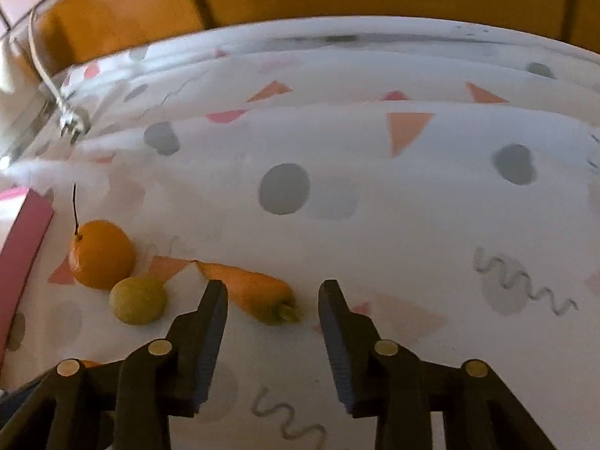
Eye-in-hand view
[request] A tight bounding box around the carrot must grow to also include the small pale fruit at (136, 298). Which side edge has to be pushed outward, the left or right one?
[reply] left
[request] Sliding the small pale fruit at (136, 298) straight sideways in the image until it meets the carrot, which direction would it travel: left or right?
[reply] right
